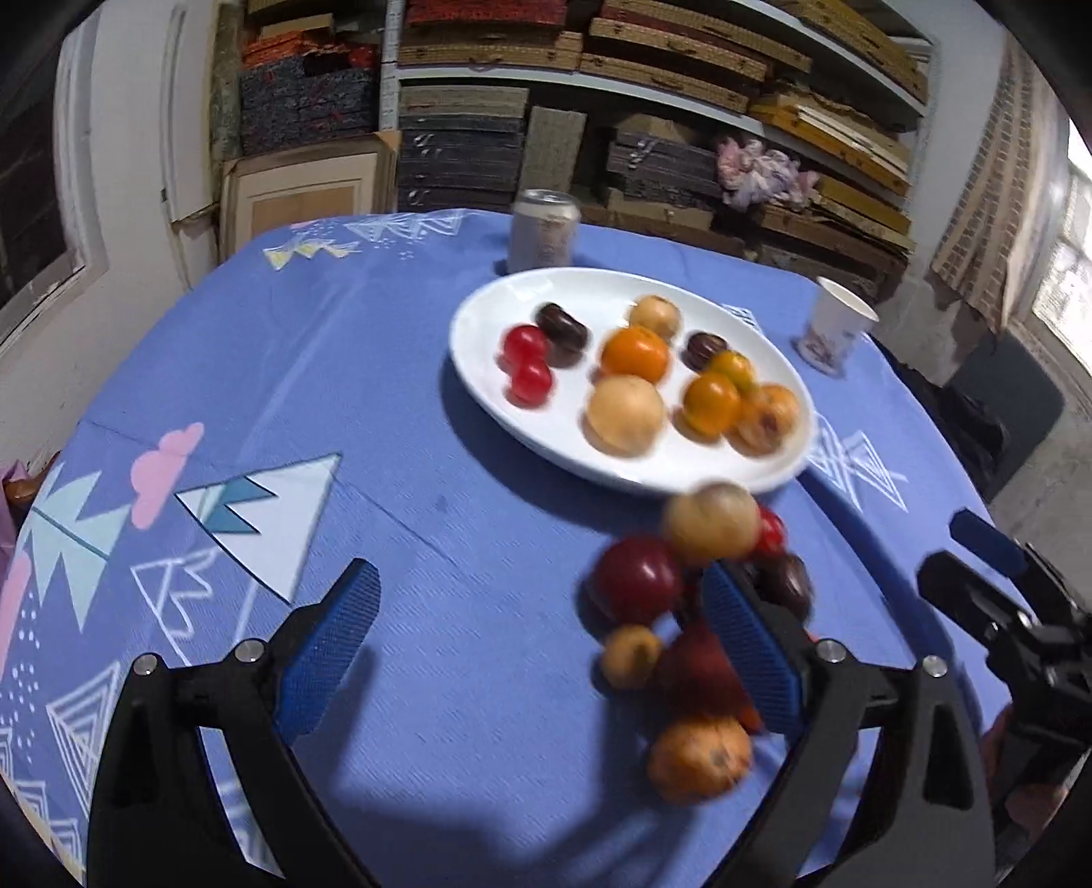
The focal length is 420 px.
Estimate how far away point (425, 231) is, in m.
0.462
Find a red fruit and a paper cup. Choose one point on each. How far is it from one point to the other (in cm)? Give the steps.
Red fruit: at (635, 578), depth ≈ 15.5 cm
Paper cup: at (843, 315), depth ≈ 31.4 cm
Difference across the image ≈ 31.6 cm
Depth difference = 31.4 - 15.5 = 15.9 cm
Straight-line distance = sqrt(difference across the image^2 + depth difference^2) = sqrt(31.6^2 + 15.9^2) = 35.4 cm
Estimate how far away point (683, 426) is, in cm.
25.7
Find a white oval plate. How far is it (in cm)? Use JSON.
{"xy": [597, 297], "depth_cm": 34.9}
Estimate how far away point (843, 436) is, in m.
0.289
